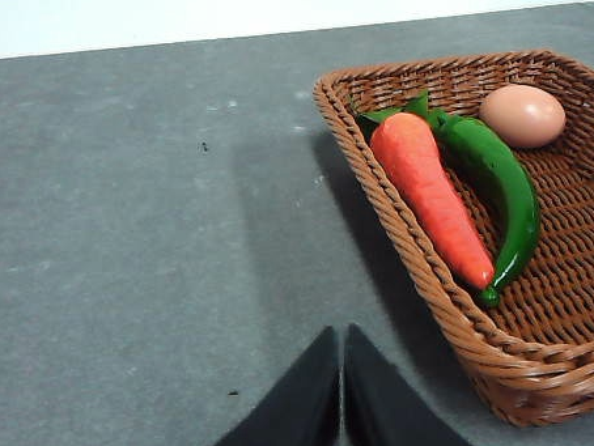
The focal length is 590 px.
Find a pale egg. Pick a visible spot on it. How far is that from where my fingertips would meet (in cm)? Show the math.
Where the fingertips would meet: pixel (346, 342), depth ≈ 12.3 cm
Pale egg: pixel (524, 115), depth ≈ 41.1 cm
Forward = object depth - fingertip depth = 41.1 - 12.3 = 28.8 cm
Right of the fingertips ≈ 12.5 cm
Down from the fingertips ≈ -8.8 cm
Distance = √(forward² + right² + down²) = √(28.8² + 12.5² + (-8.8)²) = 32.6 cm
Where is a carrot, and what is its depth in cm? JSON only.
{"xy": [431, 195], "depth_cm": 32.1}
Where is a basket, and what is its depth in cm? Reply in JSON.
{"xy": [437, 305], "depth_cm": 22.0}
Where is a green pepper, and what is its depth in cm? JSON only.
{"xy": [504, 192], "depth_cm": 33.5}
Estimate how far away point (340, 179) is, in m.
0.428
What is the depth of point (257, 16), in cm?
72.3
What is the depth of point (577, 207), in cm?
36.5
